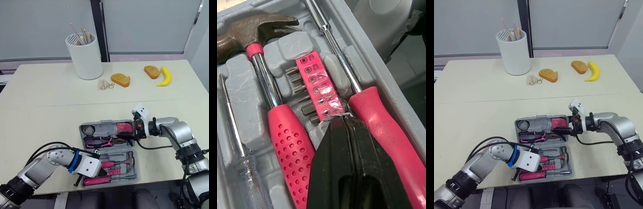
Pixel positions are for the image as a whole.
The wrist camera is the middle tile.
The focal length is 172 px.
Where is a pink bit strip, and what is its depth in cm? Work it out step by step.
Location: (317, 85)
Endpoints: (307, 90), (330, 80)
Size in the image = √((330 − 307)² + (90 − 80)²) = 25 px
True size ≈ 1.6 cm
Depth = focal length × true size / size in the image = 172 × 1.6 / 25 = 11.0 cm
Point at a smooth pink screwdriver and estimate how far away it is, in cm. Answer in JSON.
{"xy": [385, 126], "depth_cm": 9.4}
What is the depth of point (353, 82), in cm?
11.1
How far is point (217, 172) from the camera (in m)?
0.09
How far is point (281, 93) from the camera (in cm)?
11.4
